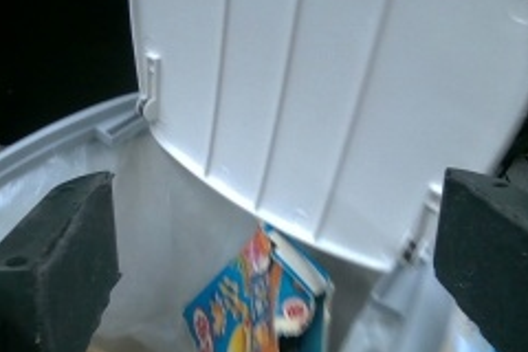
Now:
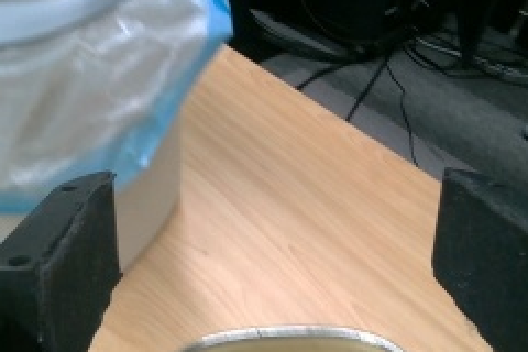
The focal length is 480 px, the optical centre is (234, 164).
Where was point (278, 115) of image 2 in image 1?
hidden
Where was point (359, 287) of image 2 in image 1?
out of view
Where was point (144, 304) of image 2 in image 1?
out of view
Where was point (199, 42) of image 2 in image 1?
out of view
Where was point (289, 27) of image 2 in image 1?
hidden
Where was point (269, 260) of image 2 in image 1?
out of view
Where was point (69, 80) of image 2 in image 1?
out of view
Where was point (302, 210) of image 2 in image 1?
out of view
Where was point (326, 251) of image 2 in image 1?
out of view
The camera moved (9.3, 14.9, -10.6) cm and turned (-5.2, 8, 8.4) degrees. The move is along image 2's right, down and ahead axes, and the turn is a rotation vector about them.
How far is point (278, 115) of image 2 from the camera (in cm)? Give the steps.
Match in image 1: hidden, so can't triangulate
Depth by eye ≈ 57.0 cm
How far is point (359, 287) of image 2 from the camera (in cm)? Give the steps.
Match in image 1: out of view, so can't triangulate
Depth by eye ≈ 41.0 cm
